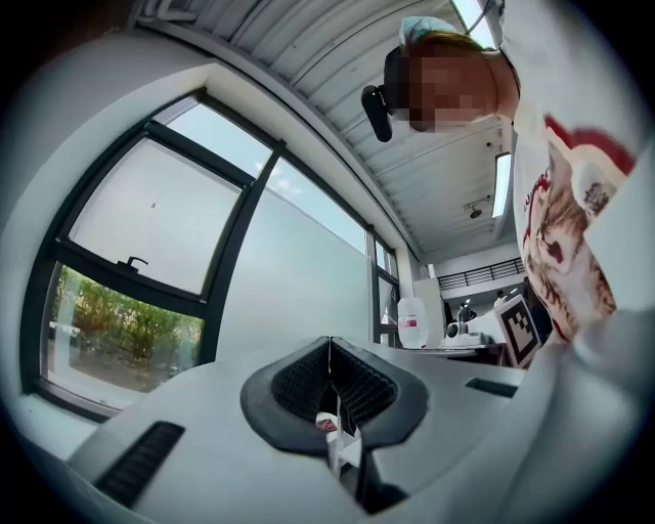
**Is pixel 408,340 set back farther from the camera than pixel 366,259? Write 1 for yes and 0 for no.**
0

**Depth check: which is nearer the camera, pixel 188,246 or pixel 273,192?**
pixel 188,246

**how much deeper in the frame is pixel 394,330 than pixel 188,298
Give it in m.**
about 1.663 m

